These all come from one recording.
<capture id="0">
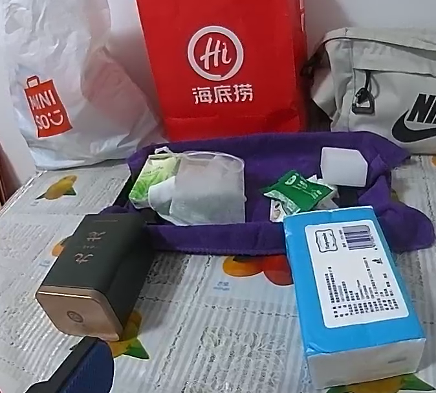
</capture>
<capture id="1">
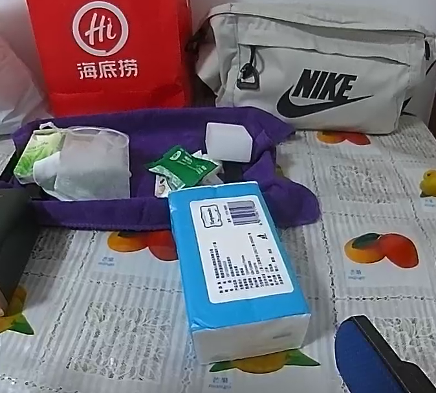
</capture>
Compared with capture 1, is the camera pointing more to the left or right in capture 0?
left
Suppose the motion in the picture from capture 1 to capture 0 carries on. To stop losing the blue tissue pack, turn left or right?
right
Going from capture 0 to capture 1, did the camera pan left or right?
right
